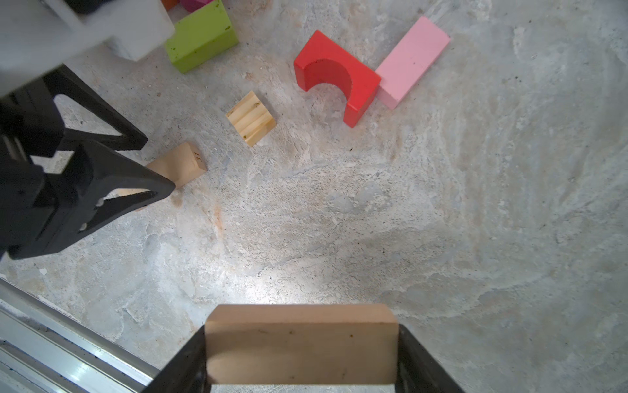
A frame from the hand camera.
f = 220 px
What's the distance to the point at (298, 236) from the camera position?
19.0 centimetres

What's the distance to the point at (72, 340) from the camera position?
20.4 centimetres

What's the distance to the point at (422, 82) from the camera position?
18.4 centimetres

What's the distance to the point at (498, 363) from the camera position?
17.2 centimetres

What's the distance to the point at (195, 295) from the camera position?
19.7 centimetres

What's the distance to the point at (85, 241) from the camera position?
20.9 centimetres

